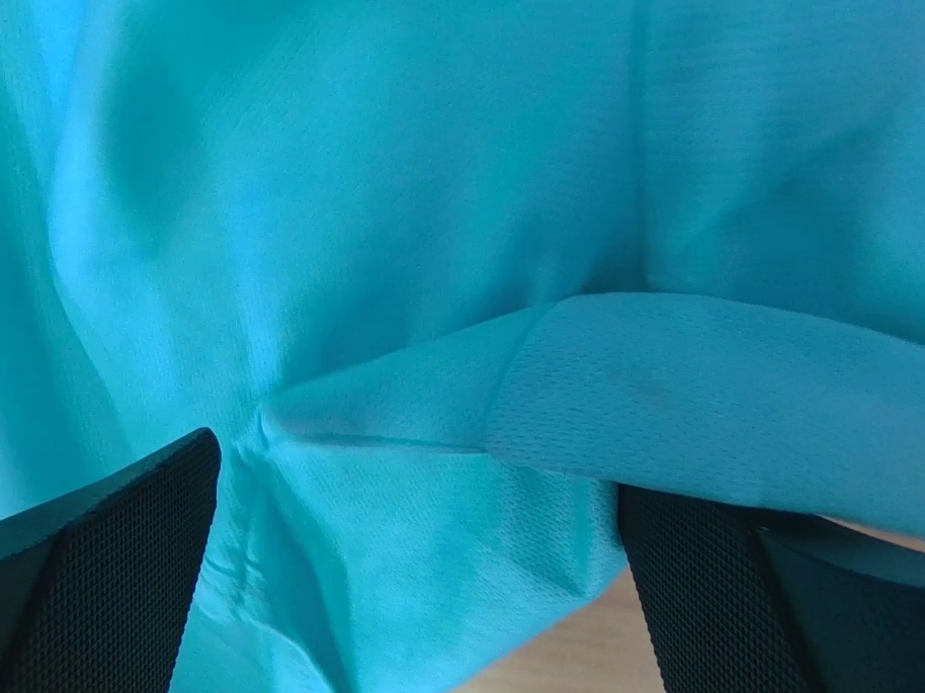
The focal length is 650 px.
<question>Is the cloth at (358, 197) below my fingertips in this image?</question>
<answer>No.</answer>
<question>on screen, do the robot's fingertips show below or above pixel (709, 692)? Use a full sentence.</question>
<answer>In the picture, the robot's fingertips are above pixel (709, 692).</answer>
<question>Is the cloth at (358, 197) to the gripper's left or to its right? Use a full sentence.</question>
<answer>To center on the cloth at (358, 197), the arm must translate left.</answer>
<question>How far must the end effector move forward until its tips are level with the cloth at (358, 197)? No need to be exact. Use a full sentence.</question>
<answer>The cloth at (358, 197) lies ahead of the gripper tips, along the gripper axis, by 3 cm.</answer>
